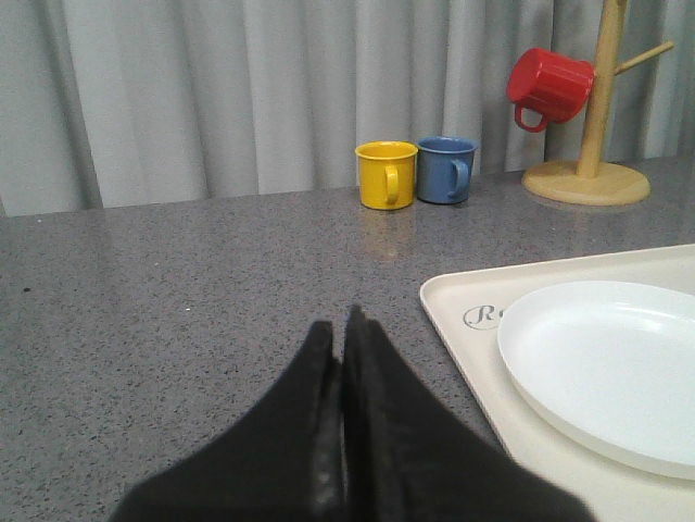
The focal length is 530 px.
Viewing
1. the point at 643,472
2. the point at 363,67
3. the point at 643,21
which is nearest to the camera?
the point at 643,472

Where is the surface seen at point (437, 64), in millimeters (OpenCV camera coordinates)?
(117, -227, 705)

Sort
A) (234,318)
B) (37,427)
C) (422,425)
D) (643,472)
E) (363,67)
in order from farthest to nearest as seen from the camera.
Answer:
(363,67), (234,318), (37,427), (643,472), (422,425)

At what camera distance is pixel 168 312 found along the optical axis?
0.45 meters

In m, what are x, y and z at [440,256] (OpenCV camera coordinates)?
(0.093, 0.019, 0.537)

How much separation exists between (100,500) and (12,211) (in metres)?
0.52

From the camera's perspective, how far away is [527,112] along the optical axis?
70.5cm

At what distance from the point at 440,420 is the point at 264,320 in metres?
0.37

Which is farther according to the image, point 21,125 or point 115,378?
point 21,125

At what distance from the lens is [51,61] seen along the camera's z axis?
2.063ft

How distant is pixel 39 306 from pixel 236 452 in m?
0.48

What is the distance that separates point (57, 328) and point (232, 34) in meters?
0.40

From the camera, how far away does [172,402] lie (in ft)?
1.15

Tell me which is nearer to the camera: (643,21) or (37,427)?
(37,427)

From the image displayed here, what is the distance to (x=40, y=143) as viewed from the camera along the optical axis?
2.131 ft

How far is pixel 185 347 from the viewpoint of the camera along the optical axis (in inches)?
16.01

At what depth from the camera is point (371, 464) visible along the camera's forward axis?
0.08m

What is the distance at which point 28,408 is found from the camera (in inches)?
13.86

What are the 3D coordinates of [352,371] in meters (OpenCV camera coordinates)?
(0.001, 0.027, 0.108)

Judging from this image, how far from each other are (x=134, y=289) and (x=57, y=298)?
66 millimetres

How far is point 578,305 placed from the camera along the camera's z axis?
42.3cm

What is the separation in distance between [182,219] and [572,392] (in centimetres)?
47.8

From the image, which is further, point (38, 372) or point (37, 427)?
point (38, 372)
